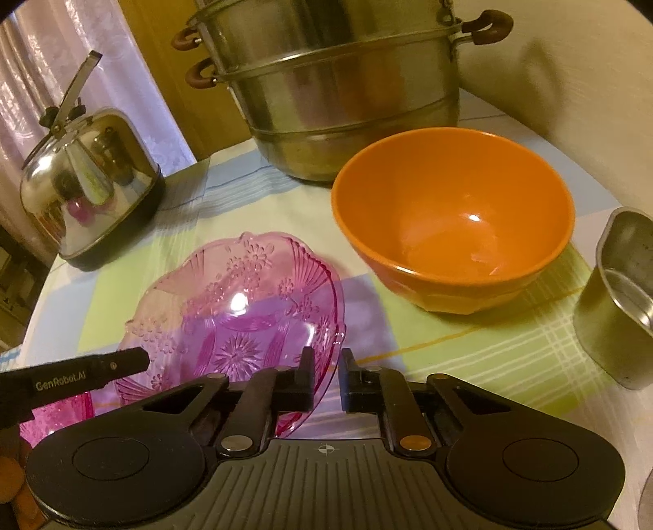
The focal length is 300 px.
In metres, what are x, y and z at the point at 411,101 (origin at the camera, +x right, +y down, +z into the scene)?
(0.077, -0.159, 0.226)

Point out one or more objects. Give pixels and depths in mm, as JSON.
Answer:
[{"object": "orange bowl", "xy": [453, 228], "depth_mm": 224}]

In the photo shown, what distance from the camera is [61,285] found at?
37.8 centimetres

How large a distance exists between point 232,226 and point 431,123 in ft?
0.774

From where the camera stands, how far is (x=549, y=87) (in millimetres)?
242

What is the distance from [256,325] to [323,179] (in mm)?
174

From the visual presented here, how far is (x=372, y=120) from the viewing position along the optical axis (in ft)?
0.772

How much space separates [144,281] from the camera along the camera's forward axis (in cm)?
31.5

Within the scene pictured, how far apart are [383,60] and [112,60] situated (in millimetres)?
1391

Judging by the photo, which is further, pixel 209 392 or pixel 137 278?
pixel 137 278

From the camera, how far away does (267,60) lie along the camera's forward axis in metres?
0.207

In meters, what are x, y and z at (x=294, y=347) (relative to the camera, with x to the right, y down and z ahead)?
(-0.018, 0.041, 0.185)

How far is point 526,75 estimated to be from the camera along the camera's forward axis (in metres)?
0.271

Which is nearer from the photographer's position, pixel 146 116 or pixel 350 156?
pixel 350 156

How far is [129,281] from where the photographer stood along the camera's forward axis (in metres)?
0.323

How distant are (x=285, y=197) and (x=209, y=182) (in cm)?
16.1

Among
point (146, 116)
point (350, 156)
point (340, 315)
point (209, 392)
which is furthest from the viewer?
point (146, 116)

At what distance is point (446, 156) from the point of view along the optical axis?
20.7cm
